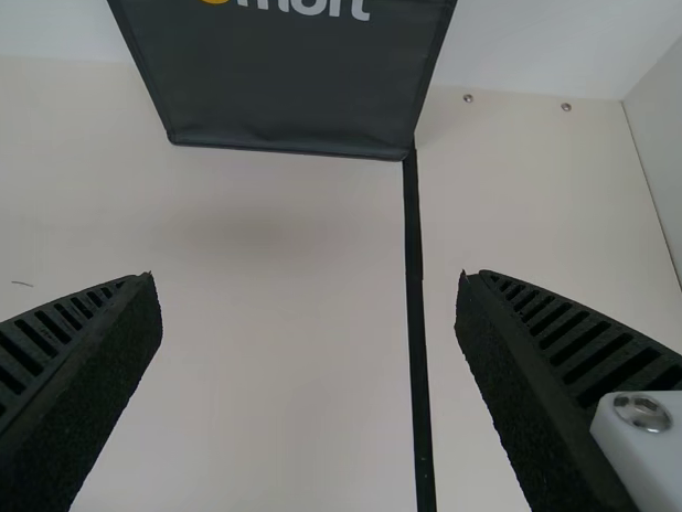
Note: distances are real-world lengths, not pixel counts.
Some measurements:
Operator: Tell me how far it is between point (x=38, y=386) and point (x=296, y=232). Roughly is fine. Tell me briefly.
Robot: roughly 42 centimetres
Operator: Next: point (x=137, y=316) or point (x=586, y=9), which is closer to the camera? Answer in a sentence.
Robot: Point (x=137, y=316) is in front.
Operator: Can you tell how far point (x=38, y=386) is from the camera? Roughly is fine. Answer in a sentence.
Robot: It's 7 centimetres away.
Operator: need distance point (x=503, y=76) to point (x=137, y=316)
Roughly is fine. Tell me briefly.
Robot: About 61 centimetres.
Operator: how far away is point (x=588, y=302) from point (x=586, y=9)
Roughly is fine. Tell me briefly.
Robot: Looks like 33 centimetres.
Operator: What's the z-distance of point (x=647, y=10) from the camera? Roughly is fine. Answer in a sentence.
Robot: The depth is 49 centimetres.
